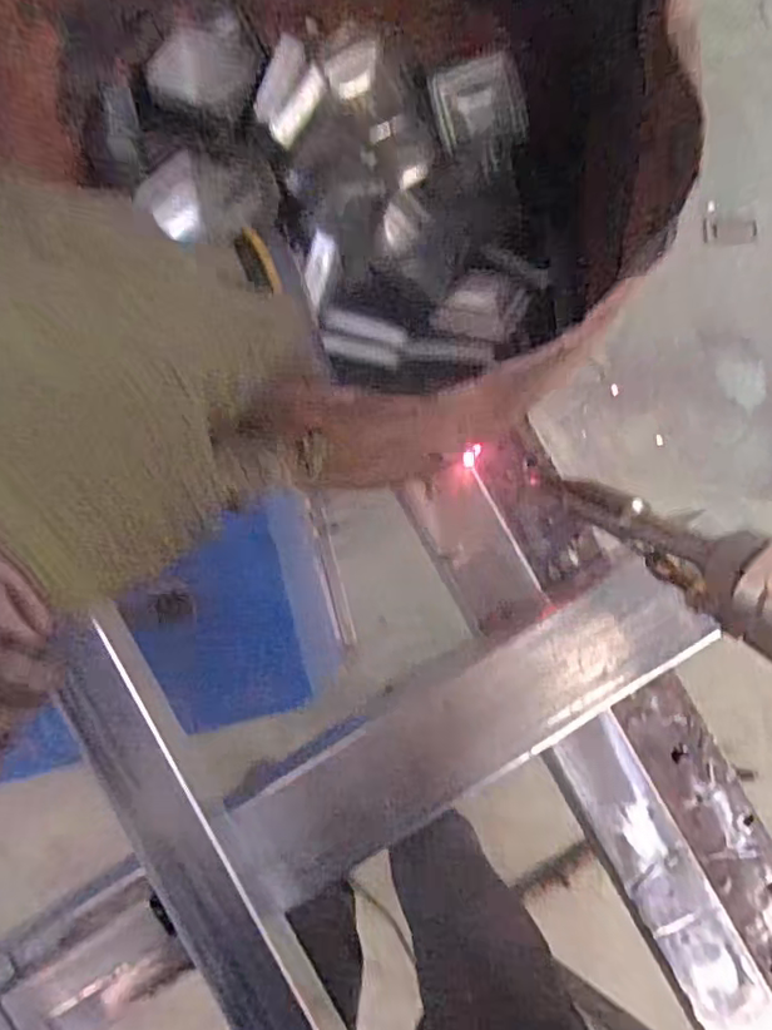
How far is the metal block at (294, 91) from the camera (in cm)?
33.5
